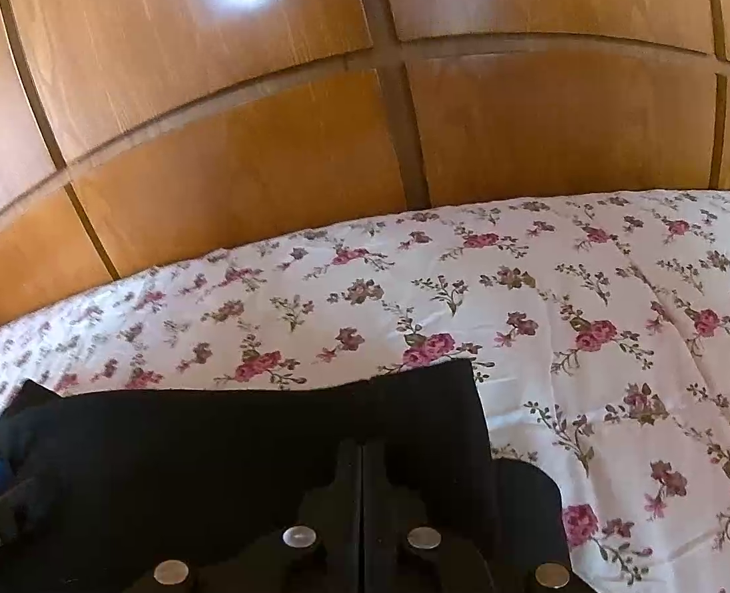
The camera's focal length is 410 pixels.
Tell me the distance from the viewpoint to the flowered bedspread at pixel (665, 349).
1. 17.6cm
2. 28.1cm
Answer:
1.
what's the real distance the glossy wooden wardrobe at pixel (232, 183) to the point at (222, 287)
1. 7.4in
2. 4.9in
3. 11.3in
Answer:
2.
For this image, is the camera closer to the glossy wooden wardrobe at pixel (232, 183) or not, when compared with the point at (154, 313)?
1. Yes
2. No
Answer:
2.
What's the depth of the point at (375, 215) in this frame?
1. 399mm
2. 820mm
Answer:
1.
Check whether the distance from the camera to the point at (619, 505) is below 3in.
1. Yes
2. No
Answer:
2.
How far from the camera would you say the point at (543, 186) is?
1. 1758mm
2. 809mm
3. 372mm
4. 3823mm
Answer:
3.
